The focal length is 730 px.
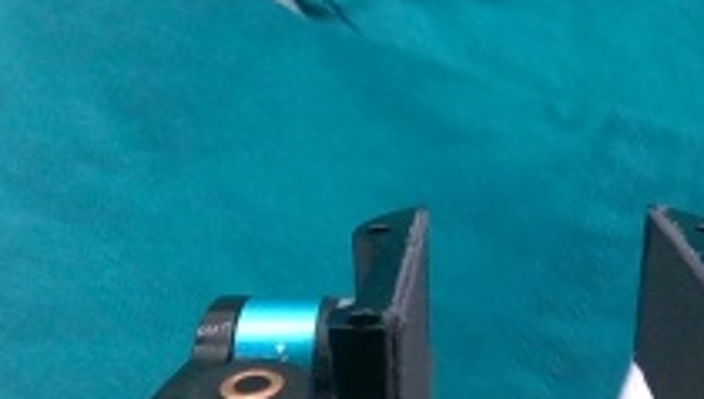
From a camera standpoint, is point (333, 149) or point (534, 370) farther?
point (333, 149)

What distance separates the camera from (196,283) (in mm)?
143

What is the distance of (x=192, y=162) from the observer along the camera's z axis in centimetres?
15.5

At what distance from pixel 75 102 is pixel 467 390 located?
0.326 ft

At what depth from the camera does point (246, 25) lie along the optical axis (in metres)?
0.165

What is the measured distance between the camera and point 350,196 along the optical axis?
15.0cm

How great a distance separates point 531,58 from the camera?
0.530ft

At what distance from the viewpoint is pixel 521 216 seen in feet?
0.469

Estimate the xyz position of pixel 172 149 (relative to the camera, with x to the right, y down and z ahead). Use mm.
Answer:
(-35, -10, 156)

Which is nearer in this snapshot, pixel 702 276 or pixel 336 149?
pixel 702 276

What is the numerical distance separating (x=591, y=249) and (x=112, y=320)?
9.0 centimetres

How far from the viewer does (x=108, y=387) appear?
0.428 feet

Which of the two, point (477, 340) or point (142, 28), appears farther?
point (142, 28)

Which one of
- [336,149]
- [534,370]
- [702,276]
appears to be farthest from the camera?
[336,149]

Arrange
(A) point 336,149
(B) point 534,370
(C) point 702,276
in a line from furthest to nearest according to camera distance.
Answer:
(A) point 336,149
(B) point 534,370
(C) point 702,276

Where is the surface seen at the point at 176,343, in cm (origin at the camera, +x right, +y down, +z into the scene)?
(-3.1, 2.6, 13.6)

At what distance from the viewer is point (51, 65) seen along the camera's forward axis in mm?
165

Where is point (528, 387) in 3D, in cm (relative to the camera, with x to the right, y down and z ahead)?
(3.2, 3.4, 12.5)

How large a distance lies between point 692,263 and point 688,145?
7.3 centimetres

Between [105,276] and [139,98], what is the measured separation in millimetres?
40

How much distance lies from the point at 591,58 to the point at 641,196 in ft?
0.119

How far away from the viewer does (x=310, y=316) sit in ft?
0.283

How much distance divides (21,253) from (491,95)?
0.318 ft
